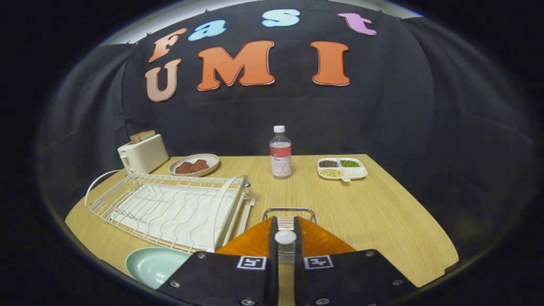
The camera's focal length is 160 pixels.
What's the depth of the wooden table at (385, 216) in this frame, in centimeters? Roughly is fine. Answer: I'd say 29 cm.
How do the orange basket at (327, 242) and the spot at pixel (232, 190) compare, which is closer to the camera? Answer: That would be the orange basket at (327, 242).
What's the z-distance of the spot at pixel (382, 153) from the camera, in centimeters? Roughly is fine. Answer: Close to 68 cm.
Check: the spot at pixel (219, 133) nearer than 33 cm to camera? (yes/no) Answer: no
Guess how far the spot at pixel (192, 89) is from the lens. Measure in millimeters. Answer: 715 mm, roughly.
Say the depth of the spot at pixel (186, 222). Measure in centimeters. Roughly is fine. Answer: Maybe 31 cm.
